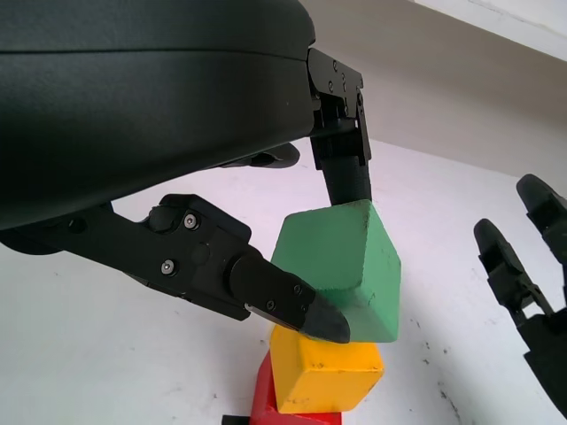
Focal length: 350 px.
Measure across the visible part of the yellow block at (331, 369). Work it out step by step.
True span ≈ 5.8 cm
Opposite edges: (273, 369), (383, 369)
Span in the image = 383 − 273 = 110 px
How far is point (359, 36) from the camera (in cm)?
52.2
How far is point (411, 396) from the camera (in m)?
0.272
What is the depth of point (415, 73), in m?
0.561
